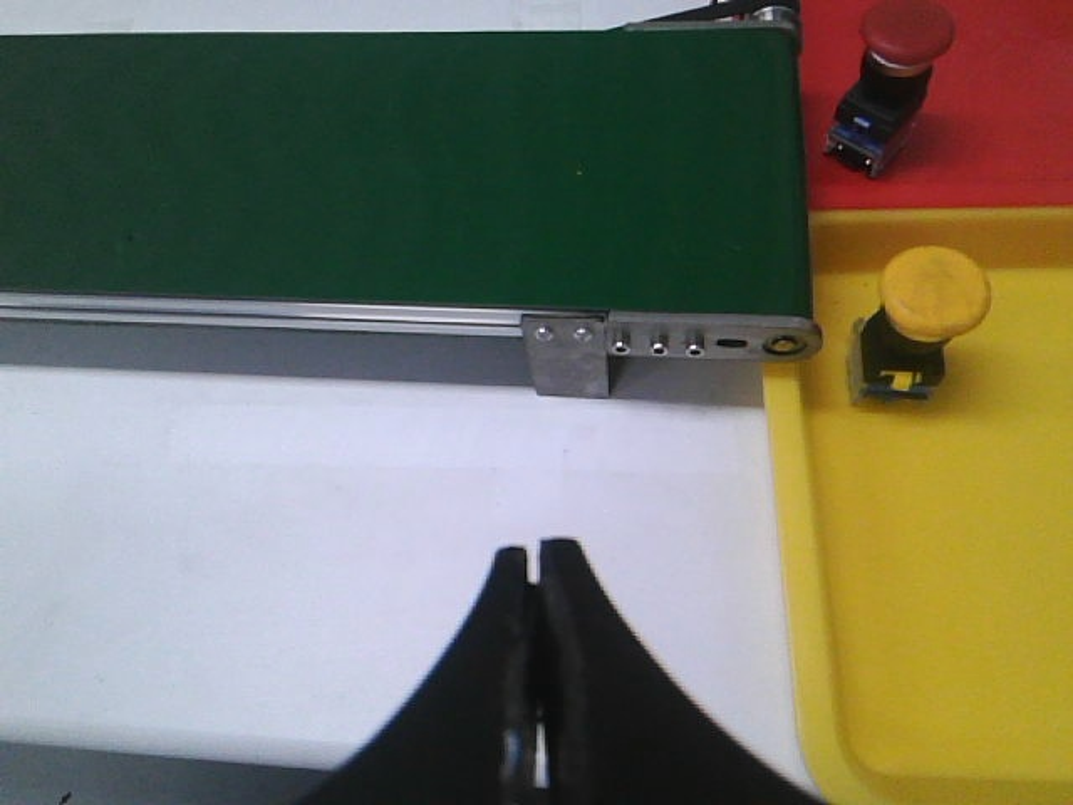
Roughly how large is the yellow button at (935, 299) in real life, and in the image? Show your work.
Real size ≈ 3.6 cm
Edges: (935, 247), (935, 341)
Apparent size = 341 − 247 = 94 px
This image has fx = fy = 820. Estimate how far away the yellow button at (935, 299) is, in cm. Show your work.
Depth = focal length × real size / apparent size = 820 × 3.6 / 94 = 31.4 cm
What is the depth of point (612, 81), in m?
0.367
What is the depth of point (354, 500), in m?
0.367
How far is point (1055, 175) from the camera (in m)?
0.403
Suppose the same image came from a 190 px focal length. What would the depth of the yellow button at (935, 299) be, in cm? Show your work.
Depth = focal length × real size / apparent size = 190 × 3.6 / 94 = 7.3 cm
